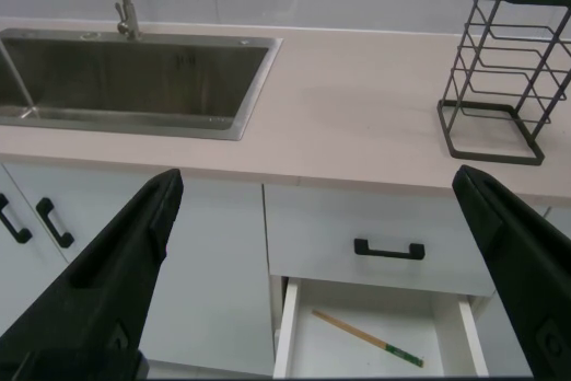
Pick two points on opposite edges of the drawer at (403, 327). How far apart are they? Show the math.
Actual span: about 32.3 cm
Edge pixels: (281, 327), (475, 327)
Span in the image = 475 - 281 = 194 px
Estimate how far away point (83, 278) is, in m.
0.08
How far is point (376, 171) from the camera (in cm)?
45.2
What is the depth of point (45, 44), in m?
0.84
